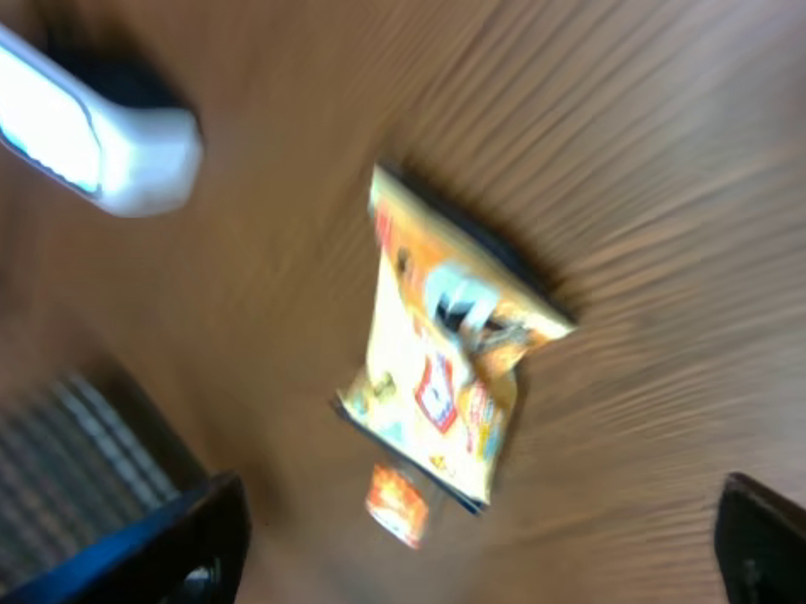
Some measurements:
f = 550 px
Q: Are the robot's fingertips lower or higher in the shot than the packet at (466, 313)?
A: lower
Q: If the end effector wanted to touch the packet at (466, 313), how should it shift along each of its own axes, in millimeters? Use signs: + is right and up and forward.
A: [-8, -70, 224]
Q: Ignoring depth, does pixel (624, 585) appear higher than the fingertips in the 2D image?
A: no
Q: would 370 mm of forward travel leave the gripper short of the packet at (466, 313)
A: no
